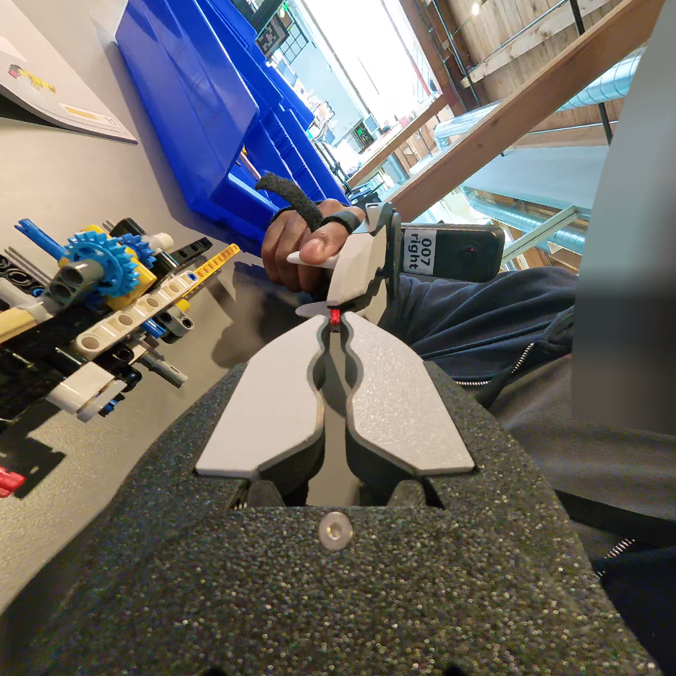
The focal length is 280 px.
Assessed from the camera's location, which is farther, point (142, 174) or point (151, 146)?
point (151, 146)

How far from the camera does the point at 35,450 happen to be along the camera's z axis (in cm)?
9.7

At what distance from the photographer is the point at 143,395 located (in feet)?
0.444

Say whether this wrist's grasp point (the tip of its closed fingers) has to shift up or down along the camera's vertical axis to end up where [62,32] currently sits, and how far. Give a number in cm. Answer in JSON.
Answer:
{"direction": "up", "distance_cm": 25.4}

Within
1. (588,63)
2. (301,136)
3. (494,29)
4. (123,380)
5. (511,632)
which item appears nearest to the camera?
(511,632)

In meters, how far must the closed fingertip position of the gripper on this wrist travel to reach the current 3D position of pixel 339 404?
0.157

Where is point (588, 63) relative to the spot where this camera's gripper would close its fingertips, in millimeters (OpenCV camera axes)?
(1164, -1268, 1175)

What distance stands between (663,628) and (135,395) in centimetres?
28.6

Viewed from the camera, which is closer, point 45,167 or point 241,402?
point 241,402

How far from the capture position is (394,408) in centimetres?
7.8

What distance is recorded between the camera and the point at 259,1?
15.854 ft

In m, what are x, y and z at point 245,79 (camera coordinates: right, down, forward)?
(-0.136, -0.379, 0.415)

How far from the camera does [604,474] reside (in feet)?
0.635

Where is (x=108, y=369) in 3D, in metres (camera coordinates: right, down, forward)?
(-0.092, 0.013, 0.114)

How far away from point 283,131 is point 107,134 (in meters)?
0.303

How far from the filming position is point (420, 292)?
44.8cm

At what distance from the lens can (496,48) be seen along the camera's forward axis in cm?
372.2

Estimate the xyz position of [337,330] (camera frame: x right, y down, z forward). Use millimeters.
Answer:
(0, -4, 152)

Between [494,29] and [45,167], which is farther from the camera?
[494,29]

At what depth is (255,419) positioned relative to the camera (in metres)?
0.075

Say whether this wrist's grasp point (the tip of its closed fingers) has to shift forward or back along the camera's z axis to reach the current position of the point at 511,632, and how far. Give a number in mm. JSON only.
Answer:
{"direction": "back", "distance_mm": 105}

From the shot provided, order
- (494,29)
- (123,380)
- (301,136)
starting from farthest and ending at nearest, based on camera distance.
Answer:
(494,29) > (301,136) > (123,380)

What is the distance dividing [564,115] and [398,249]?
184.43 inches

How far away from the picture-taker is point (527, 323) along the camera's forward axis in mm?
315

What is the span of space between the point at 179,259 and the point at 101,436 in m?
0.114

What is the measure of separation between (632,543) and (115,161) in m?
0.425

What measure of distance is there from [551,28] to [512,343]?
4342 millimetres
